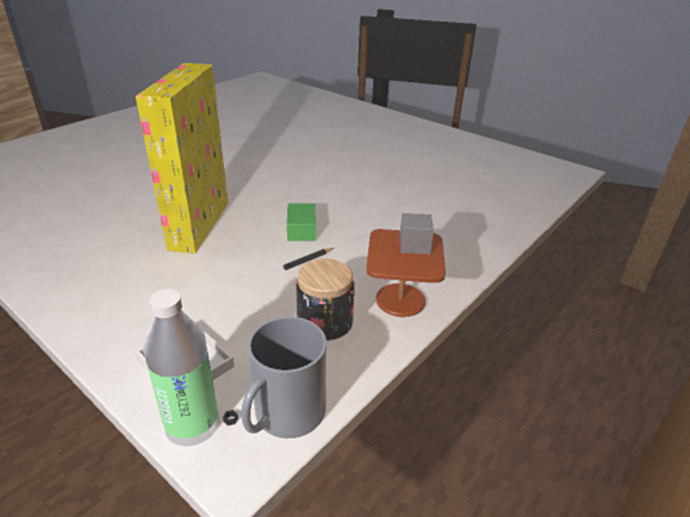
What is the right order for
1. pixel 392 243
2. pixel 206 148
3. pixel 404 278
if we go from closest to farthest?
1. pixel 404 278
2. pixel 392 243
3. pixel 206 148

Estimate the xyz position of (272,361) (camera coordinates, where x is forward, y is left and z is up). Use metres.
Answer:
(0.656, 0.091, -0.129)

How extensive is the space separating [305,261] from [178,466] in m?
0.410

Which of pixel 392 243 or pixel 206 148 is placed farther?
pixel 206 148

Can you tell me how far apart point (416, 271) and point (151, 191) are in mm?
651

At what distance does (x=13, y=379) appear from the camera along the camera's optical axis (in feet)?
5.150

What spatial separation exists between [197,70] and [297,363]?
0.533m

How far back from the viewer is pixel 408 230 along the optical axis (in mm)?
753

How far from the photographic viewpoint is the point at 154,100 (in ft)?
2.522

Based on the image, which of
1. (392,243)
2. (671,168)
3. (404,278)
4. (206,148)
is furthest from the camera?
(671,168)

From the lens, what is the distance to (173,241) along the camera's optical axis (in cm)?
91.4

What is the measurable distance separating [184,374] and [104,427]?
3.560 ft

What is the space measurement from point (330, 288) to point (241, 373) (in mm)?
165

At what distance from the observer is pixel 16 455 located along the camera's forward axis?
1.362m

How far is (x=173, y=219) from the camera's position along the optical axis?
2.913 ft

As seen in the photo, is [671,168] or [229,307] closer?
[229,307]

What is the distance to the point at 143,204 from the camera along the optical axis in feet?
3.488

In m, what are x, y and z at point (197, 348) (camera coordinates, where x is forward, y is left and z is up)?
(0.544, 0.154, -0.094)

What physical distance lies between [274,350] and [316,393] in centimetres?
8.4

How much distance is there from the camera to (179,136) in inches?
31.81

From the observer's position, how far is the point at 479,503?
130.0 cm

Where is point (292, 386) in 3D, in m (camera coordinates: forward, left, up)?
(0.570, 0.057, -0.139)
